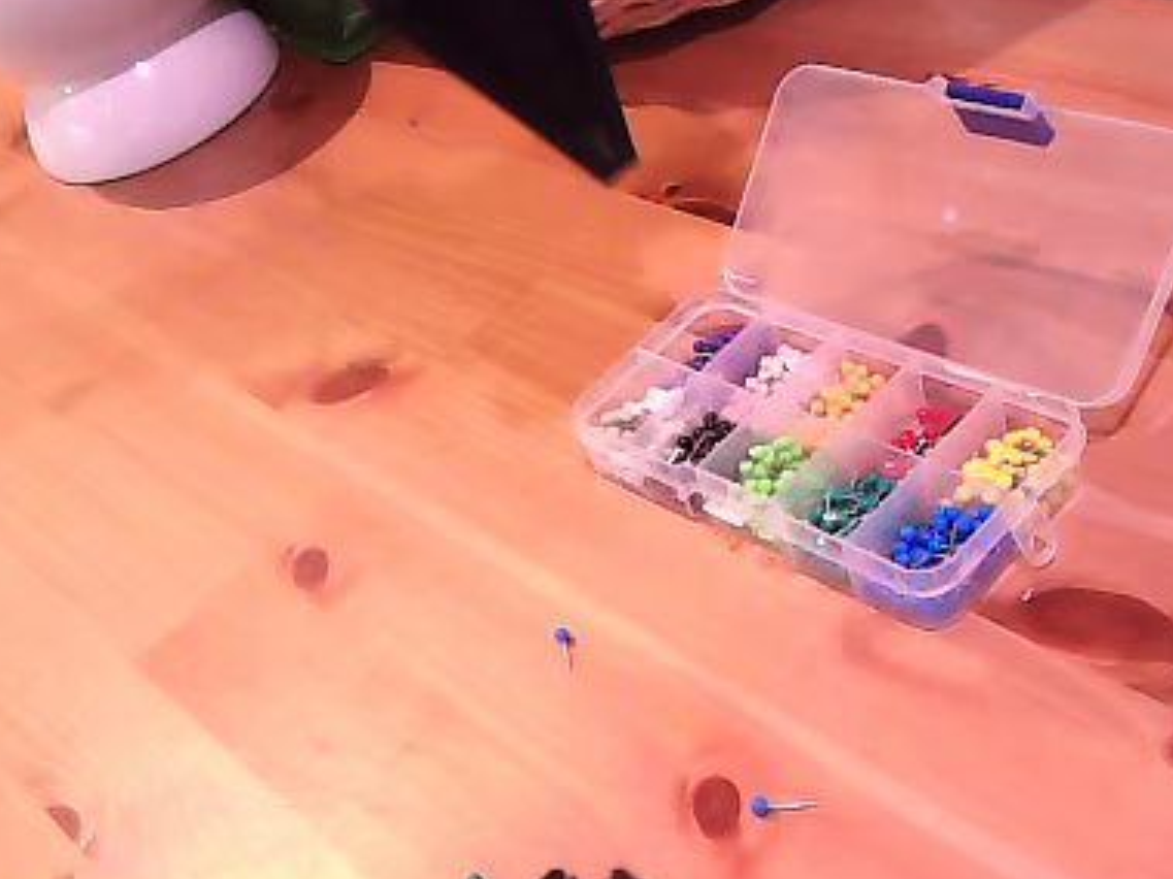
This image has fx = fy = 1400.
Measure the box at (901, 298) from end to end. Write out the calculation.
Physical size ≈ 13.1 cm
Endpoints: (780, 553), (999, 95)
Size in the image = √((999 - 780)² + (553 - 95)²) = 508 px
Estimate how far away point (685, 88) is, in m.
0.53
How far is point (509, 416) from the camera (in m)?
0.43
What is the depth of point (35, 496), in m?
0.48
